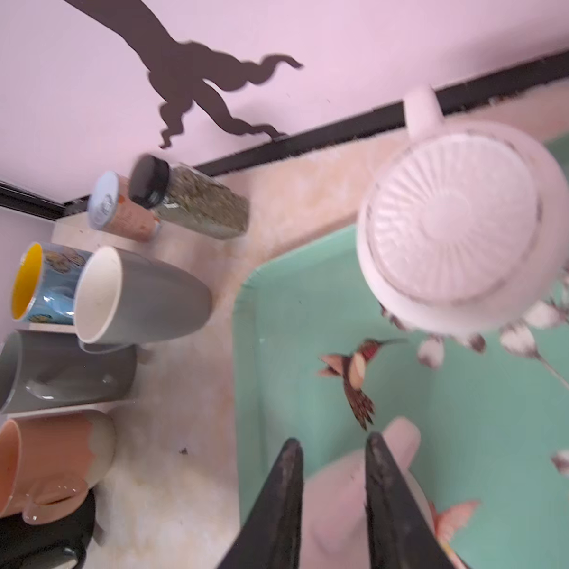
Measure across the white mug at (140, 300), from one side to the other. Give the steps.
True size ≈ 8.1 cm
Opposite edges: (131, 252), (149, 342)
Size in pixels = √((149 - 131)² + (342 - 252)²) = 92 px
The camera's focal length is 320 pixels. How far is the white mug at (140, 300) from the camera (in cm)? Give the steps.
Distance from the camera = focal length · true size / size in pixels = 320 · 8.1 / 92 = 28.2 cm
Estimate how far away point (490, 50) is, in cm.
24.4
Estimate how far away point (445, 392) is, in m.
0.206
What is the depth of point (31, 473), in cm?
31.9
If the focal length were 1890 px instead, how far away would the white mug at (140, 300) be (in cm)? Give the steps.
Distance from the camera = focal length · true size / size in pixels = 1890 · 8.1 / 92 = 166.4 cm
